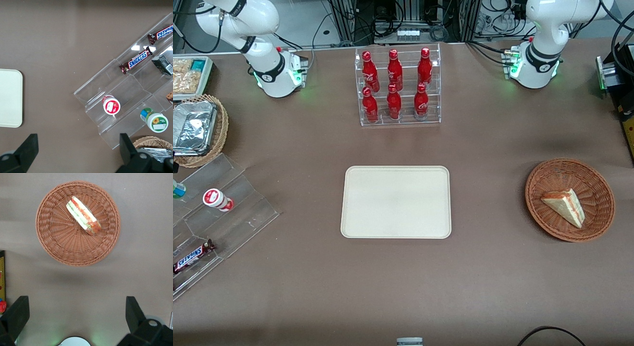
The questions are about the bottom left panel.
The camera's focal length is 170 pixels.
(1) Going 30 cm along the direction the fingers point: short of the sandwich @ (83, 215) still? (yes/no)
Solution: yes
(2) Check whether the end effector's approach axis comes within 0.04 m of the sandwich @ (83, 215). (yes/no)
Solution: no
